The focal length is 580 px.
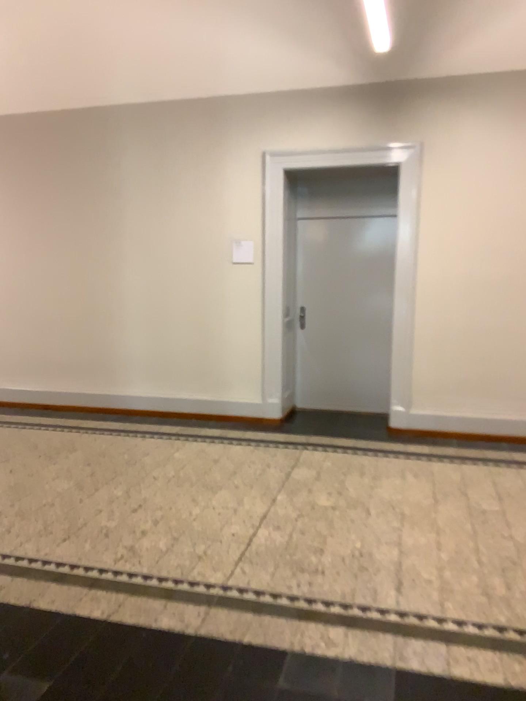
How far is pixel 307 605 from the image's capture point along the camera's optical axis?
2.61 metres

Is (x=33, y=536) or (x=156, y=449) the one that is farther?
(x=156, y=449)

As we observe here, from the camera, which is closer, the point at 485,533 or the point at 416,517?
the point at 485,533

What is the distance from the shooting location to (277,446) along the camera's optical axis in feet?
16.2

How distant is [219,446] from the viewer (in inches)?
194

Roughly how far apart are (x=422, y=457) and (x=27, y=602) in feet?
10.1

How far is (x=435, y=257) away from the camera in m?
4.92

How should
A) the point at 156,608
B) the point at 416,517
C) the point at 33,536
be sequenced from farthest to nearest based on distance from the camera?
the point at 416,517 > the point at 33,536 > the point at 156,608

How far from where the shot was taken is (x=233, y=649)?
231 cm

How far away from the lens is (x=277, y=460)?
455cm

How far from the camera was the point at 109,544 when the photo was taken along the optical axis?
315cm

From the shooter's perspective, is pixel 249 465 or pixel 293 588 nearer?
pixel 293 588

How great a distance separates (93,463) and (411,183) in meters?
3.45

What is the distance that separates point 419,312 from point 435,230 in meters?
0.71

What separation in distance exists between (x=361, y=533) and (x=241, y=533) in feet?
2.26

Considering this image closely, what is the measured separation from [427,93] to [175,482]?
3786 millimetres

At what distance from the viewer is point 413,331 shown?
196 inches

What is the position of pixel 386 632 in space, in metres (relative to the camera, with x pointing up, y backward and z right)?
(-1.21, -2.41, 0.52)

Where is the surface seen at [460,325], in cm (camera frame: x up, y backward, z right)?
(14, -493, 169)

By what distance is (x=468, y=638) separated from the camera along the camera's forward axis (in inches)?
93.8

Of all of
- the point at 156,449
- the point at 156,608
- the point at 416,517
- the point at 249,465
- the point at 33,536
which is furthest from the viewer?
the point at 156,449

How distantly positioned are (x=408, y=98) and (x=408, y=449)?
2.99 meters

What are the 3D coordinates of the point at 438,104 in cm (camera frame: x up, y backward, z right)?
(200, -484, 148)
